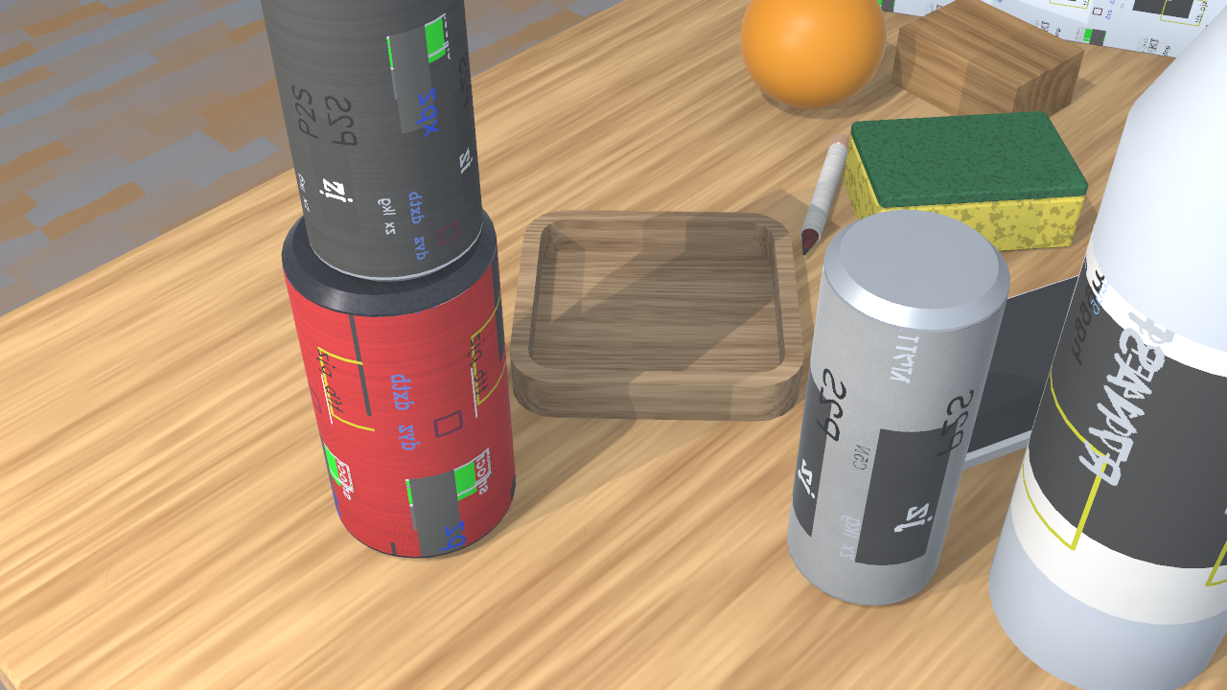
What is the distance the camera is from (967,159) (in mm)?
590

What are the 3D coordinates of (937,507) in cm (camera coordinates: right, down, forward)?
(10.3, 5.2, 42.6)

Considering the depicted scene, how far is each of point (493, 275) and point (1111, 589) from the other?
20.9 cm

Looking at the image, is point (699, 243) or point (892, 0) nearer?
point (699, 243)

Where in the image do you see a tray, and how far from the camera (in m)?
[657,316], 0.563 m

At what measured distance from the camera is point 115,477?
1.646 ft

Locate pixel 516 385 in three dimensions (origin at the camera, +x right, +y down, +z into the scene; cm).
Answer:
(-3.8, 1.6, 52.5)

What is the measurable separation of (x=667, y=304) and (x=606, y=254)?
4.3cm

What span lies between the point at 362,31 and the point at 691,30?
0.431m

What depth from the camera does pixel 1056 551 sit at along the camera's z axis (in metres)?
0.408

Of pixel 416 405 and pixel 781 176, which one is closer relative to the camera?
pixel 416 405

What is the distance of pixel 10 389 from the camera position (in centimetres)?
53.6

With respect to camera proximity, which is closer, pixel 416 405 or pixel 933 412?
pixel 933 412

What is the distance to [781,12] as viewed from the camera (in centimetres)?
64.0

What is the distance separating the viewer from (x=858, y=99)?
690 millimetres

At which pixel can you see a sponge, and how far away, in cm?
(971, 174), 58.1 cm

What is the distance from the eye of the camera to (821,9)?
635 millimetres

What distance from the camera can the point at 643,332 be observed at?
0.556 m

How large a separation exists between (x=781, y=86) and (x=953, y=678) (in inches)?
12.65
